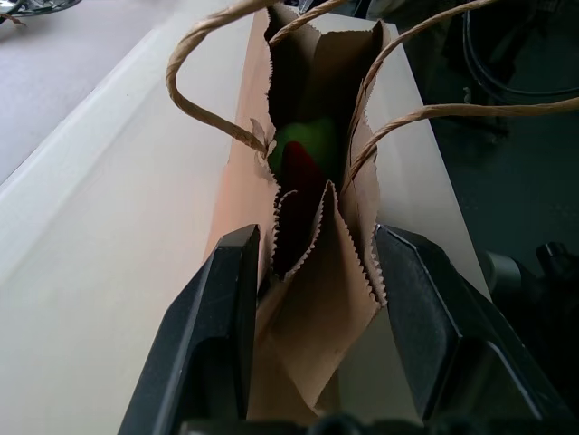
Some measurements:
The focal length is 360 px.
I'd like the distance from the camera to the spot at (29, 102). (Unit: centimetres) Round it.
Around 32 centimetres

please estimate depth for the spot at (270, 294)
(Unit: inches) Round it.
Around 3 inches

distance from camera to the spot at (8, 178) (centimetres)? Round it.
Around 26 centimetres

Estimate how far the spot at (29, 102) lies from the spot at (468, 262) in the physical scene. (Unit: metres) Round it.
Around 0.40 metres

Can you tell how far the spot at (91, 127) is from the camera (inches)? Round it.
Around 12 inches

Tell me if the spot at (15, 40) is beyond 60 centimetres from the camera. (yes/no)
No

